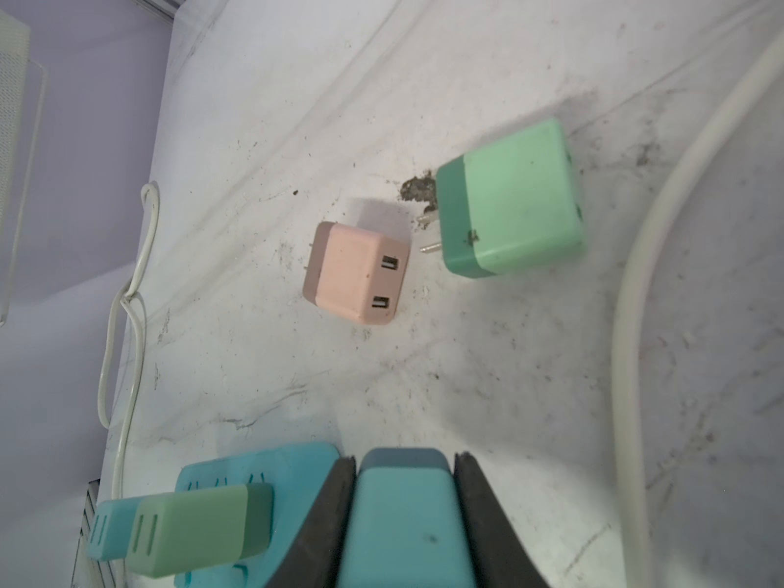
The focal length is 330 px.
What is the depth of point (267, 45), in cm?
29.2
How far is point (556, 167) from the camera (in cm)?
10.2
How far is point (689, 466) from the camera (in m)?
0.095
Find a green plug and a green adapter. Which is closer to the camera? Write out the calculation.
Green plug: pixel (197, 529), depth ≈ 13.3 cm
Green adapter: pixel (507, 188), depth ≈ 11.0 cm
Compare the depths: 11.0 < 13.3
Answer: green adapter
